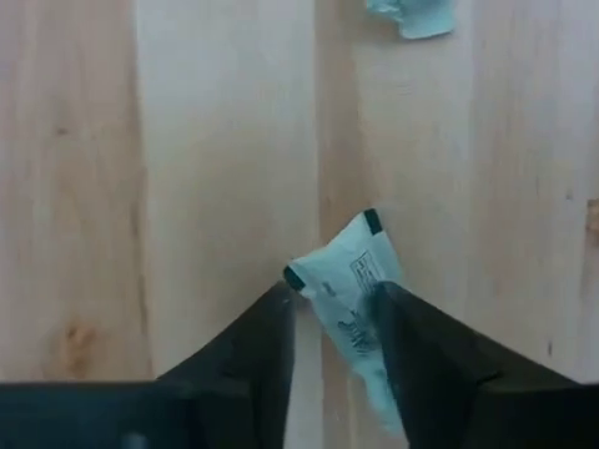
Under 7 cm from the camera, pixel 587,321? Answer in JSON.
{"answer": false}
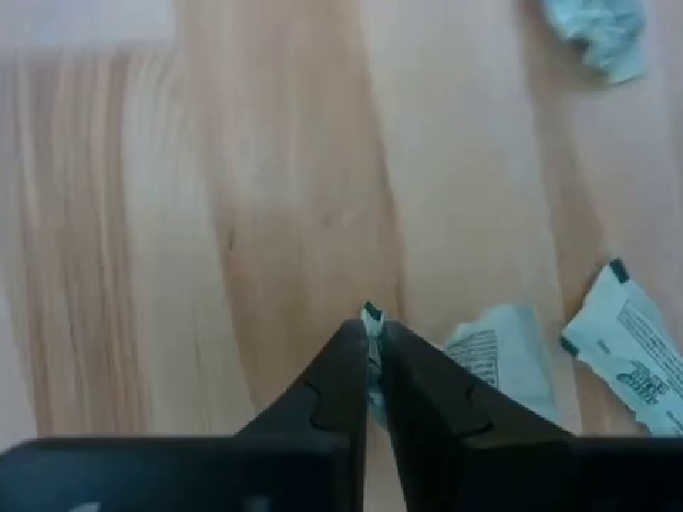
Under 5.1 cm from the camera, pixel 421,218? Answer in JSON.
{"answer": false}
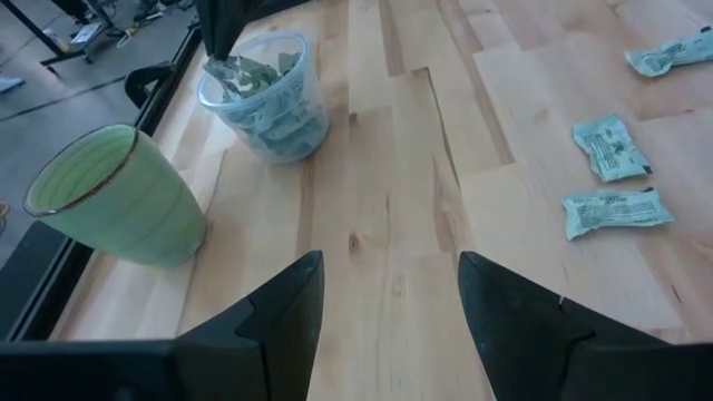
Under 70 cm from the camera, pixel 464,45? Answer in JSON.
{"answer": true}
